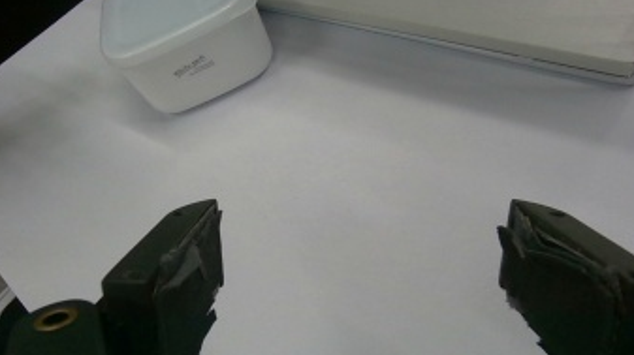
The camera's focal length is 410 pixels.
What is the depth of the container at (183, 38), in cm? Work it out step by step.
Real span ≈ 11.6 cm
Opposite edges: (102, 45), (271, 45)
Span in the image = 271 - 102 = 169 px
Depth = focal length * real span / span in the image = 410 * 11.6 / 169 = 28.1 cm
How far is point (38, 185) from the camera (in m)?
0.32
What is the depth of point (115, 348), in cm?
6.8
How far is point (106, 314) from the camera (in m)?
0.07
